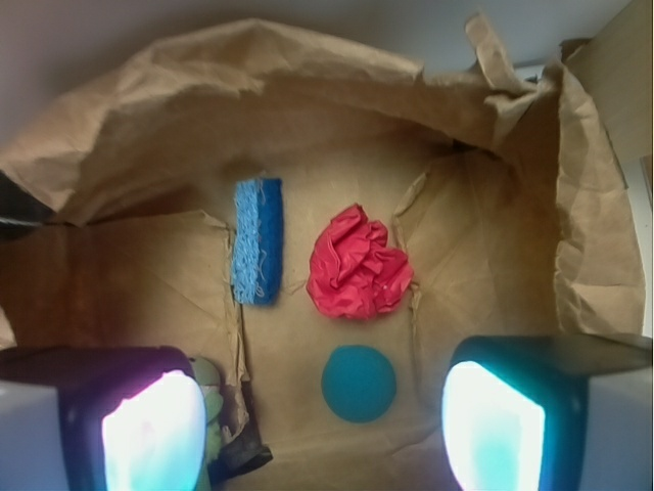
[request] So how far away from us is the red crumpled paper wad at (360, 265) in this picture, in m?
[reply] The depth is 0.167m.
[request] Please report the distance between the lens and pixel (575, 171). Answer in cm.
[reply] 9.5cm.
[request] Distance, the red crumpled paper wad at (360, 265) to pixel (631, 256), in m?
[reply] Looks like 0.104m.
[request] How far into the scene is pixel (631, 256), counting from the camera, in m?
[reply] Roughly 0.096m.
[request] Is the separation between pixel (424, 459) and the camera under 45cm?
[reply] Yes.
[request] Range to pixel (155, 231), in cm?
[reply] It's 20.6cm away.
